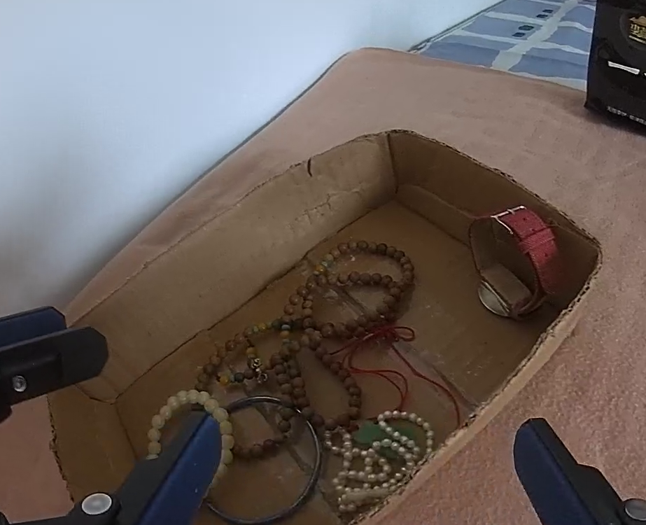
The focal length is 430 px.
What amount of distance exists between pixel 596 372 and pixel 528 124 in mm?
251

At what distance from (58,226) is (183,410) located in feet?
0.71

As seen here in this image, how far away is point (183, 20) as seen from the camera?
13.48 inches

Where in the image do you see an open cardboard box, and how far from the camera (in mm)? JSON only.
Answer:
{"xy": [234, 247], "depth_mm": 258}

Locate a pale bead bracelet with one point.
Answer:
(174, 404)

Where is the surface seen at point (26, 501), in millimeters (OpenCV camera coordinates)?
(-213, 158, 213)

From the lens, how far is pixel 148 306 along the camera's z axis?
23.9 centimetres

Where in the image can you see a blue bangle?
[282, 506]

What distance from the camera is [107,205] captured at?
35.7 centimetres

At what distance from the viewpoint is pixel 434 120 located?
0.38 meters

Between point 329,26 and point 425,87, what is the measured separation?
152mm

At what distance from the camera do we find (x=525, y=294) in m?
0.21

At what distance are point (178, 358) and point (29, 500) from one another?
161mm

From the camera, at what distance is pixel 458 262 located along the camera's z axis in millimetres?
253

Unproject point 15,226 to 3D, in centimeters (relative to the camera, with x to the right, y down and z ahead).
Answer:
(-25.9, -3.6, 29.4)

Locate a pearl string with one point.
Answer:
(373, 465)

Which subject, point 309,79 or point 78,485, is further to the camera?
point 309,79

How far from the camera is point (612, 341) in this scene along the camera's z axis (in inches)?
7.74

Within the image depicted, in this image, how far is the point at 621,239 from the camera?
24.1 centimetres

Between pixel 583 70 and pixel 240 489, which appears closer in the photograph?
pixel 240 489

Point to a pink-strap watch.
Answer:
(521,261)

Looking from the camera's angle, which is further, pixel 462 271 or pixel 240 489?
pixel 462 271
